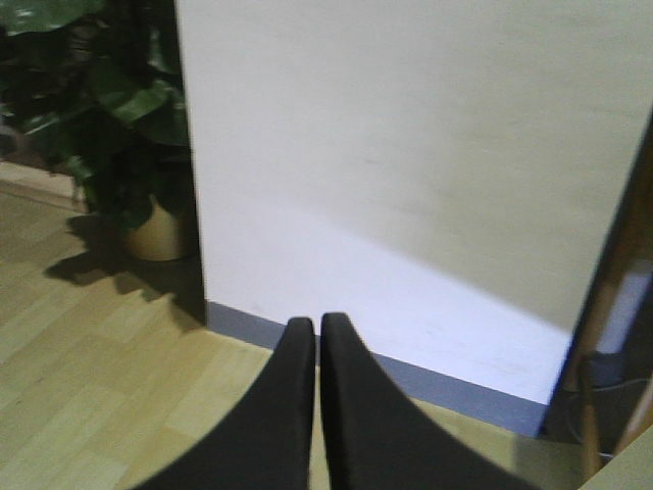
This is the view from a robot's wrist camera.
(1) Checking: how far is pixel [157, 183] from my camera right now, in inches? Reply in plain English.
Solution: Pixel [157, 183] is at a depth of 60.9 inches.
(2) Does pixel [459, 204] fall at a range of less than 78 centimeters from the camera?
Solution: No
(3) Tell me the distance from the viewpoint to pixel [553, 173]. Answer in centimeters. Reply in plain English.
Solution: In camera coordinates, pixel [553, 173] has a depth of 92.4 centimeters.
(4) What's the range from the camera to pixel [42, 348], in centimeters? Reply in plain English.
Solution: From where the picture was taken, pixel [42, 348] is about 143.6 centimeters away.
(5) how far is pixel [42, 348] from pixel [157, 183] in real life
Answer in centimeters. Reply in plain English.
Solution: Taking depth into account, pixel [157, 183] and pixel [42, 348] are 56.6 centimeters apart.
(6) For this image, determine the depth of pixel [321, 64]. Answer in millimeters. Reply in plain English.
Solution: The camera sees pixel [321, 64] at a depth of 996 millimeters.
